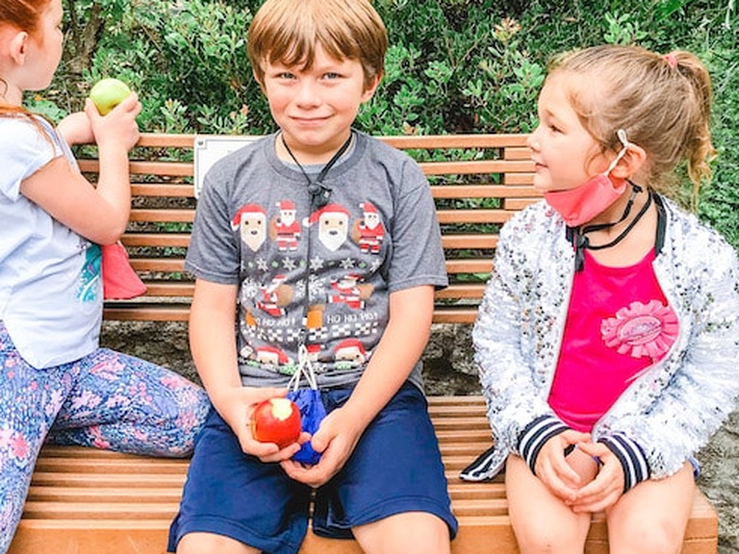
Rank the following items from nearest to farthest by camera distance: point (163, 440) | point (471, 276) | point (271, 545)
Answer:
point (271, 545)
point (163, 440)
point (471, 276)

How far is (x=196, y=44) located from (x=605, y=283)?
158 cm

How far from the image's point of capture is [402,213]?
7.16ft

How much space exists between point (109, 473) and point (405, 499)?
70 centimetres

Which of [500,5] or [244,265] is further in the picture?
[500,5]

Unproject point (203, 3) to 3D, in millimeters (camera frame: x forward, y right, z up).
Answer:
(3043, -540, 891)

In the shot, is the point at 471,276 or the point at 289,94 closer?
the point at 289,94

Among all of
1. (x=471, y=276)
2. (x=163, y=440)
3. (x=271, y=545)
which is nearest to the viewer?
(x=271, y=545)

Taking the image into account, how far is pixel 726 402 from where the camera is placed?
2.08 meters

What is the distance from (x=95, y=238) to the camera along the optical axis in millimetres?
2213

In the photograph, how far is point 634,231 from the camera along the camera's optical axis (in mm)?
2103

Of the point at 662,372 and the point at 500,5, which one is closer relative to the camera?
the point at 662,372

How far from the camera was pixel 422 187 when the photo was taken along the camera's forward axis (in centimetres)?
220

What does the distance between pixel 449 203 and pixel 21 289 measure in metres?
1.32

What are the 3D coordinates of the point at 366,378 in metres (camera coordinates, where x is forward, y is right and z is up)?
(2.07, -0.01, -0.22)

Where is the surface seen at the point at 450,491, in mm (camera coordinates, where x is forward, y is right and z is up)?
(2063, 173, -458)

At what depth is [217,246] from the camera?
7.17 feet

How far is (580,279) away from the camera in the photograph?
2090mm

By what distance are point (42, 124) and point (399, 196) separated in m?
0.82

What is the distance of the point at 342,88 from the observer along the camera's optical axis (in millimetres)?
2072

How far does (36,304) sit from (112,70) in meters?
1.24

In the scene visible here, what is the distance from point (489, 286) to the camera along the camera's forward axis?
2193mm

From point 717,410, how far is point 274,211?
1.06 metres
